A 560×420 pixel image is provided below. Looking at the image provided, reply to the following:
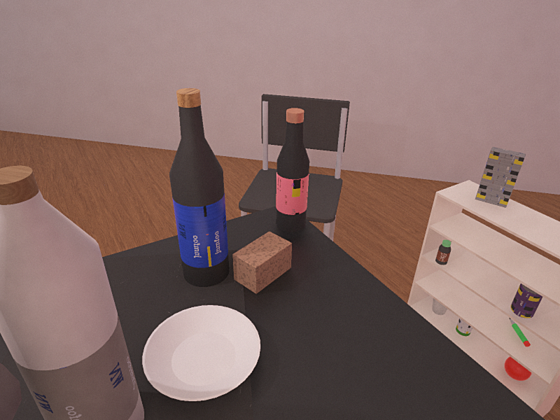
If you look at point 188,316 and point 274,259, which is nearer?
point 188,316

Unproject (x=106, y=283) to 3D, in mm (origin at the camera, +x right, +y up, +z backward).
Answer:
(-151, -64, -344)

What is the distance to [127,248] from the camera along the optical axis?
2.243m

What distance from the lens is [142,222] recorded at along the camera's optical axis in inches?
96.98

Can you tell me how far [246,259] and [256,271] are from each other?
0.026 metres

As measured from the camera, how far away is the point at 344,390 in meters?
0.485

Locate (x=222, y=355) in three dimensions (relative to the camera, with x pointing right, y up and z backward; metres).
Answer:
(-0.075, -0.190, -0.520)

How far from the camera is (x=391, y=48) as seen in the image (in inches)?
103.98

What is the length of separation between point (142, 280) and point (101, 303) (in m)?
0.321

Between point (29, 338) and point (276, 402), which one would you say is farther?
point (276, 402)

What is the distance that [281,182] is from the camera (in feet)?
2.380

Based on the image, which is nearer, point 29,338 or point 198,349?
point 29,338

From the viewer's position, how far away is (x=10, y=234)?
0.918 ft

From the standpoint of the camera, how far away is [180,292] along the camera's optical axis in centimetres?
62.4

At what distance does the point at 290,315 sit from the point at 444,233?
40.35 inches

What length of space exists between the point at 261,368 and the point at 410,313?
242 millimetres

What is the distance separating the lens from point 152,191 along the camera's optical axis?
280.6 centimetres
